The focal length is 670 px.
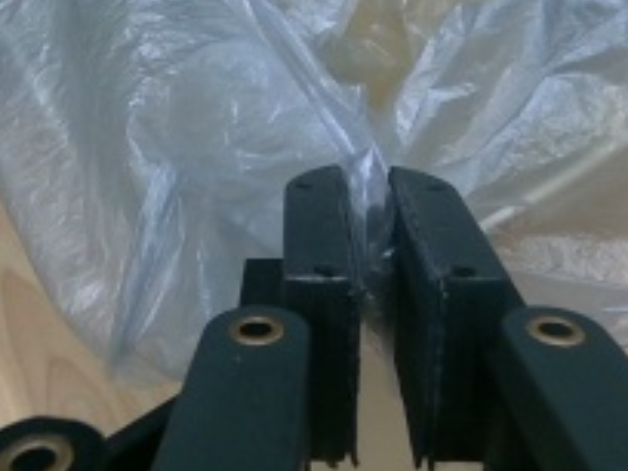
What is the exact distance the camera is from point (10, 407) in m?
0.264

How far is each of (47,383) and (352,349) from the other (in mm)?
225

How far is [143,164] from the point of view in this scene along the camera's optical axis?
0.134 metres

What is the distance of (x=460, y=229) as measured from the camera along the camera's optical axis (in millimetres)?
86

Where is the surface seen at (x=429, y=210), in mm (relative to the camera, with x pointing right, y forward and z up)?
(16, 91, 3)

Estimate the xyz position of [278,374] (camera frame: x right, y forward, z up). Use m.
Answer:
(-0.003, 0.064, -0.013)

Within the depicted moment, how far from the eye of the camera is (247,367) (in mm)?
65

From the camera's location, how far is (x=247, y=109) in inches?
5.25

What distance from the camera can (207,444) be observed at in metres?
0.056

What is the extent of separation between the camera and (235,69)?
0.462 feet

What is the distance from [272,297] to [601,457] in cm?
4.3

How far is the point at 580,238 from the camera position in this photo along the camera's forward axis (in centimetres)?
13.8

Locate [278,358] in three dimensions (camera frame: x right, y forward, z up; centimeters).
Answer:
(-0.3, 6.6, -1.2)

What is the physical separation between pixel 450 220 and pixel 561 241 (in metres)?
0.058

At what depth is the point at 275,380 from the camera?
63 mm

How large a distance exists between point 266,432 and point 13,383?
247 mm

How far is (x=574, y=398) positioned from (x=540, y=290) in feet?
0.261
